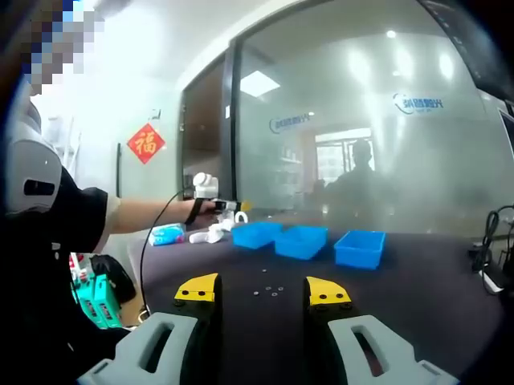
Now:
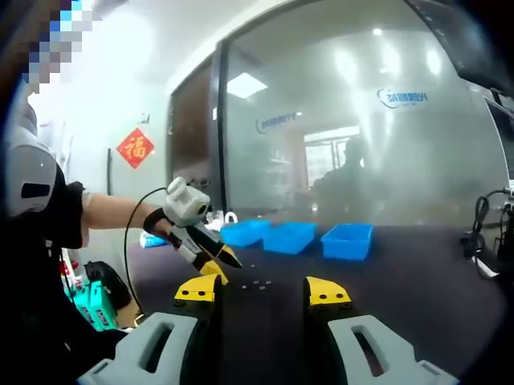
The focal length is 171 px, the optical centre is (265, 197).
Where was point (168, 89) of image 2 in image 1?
[179, 85]
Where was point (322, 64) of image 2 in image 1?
[336, 65]
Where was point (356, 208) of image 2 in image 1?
[366, 212]
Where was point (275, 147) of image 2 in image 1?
[287, 147]
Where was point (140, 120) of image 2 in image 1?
[150, 116]
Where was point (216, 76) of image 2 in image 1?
[229, 74]
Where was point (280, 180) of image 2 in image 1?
[291, 180]
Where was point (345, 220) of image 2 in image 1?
[355, 224]
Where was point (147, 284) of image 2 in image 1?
[153, 282]
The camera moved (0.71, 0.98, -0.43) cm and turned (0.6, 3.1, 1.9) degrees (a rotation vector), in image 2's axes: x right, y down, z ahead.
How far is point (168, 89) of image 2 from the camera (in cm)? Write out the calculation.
Same point in image 1: (179, 85)
Lens distortion: too large to triangulate
Depth by eye ≈ 155.3 cm
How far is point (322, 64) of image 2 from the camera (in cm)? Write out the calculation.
Same point in image 1: (336, 65)
Lens distortion: too large to triangulate
Depth by eye ≈ 58.2 cm
